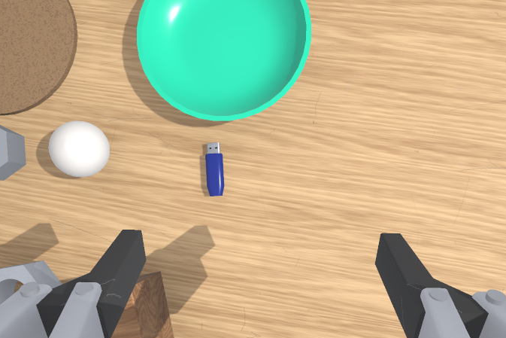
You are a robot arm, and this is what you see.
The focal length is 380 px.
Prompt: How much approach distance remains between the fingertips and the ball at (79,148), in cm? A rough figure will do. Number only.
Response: 9

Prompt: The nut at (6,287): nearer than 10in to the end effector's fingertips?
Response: yes

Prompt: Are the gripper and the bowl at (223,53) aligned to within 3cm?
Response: no

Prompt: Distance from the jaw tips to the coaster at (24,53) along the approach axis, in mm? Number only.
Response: 147

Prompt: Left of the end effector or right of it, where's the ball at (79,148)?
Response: left

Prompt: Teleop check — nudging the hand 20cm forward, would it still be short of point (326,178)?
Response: no

